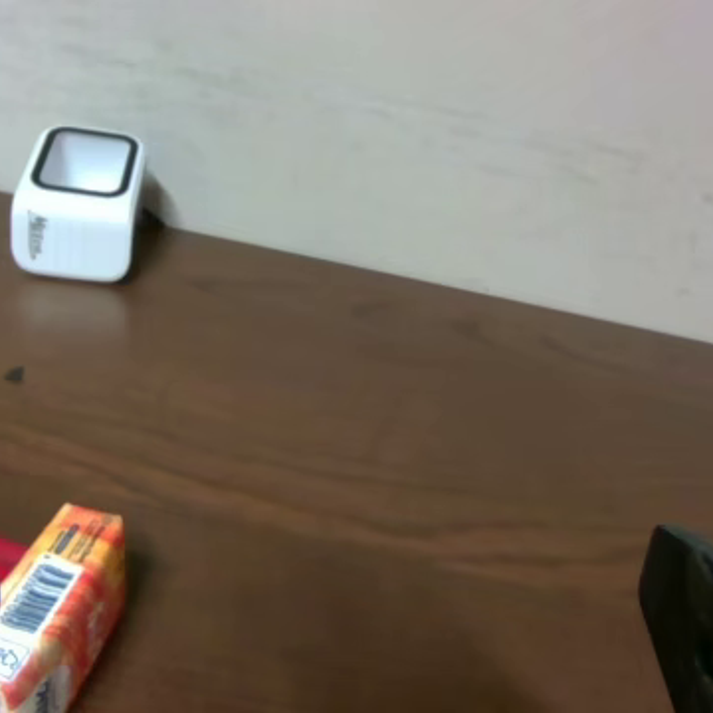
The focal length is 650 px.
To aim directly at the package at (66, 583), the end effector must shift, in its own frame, down.
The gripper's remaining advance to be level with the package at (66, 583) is 9.0 cm.
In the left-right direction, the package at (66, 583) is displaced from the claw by 8.2 cm left.
